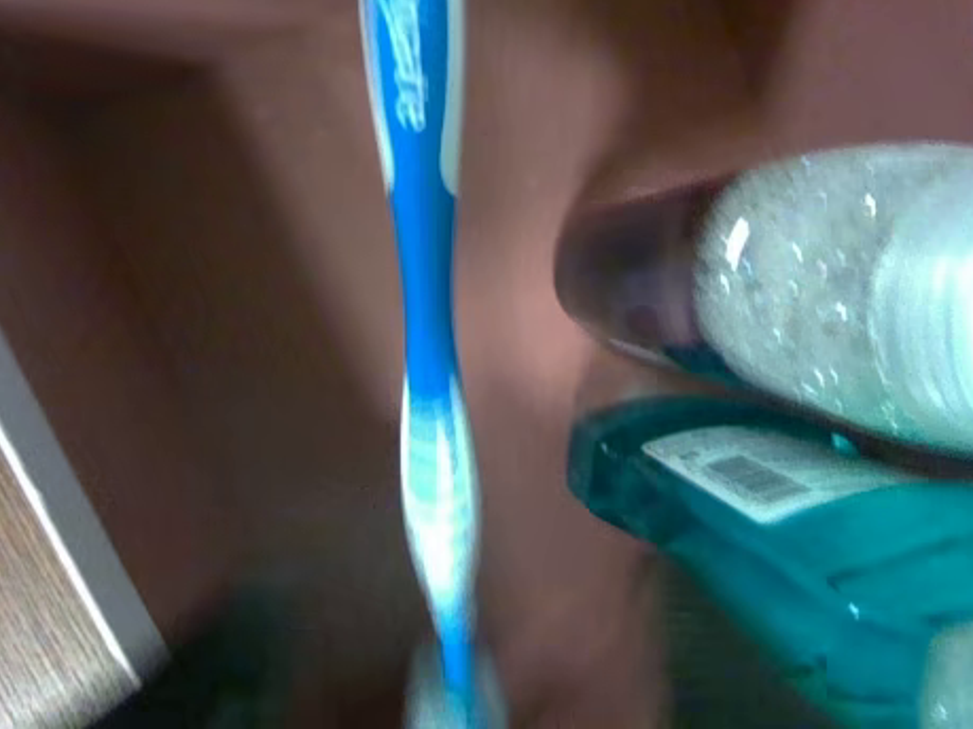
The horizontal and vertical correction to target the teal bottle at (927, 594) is 0.062 m right and 0.005 m up.
